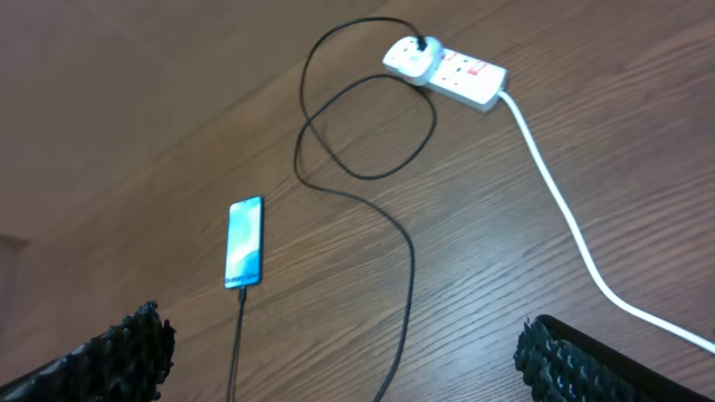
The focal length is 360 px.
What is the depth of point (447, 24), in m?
0.618
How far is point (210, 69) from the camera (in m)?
0.719
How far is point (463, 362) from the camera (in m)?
0.425
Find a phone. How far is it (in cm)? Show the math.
Pixel: (244, 247)
Opposite edges: (243, 286), (245, 200)
Apparent size = sqrt((245 - 243)**2 + (286 - 200)**2) = 86 px
Real size ~ 15.5 cm
Distance = focal length * real size / apparent size = 360 * 15.5 / 86 = 64.9 cm
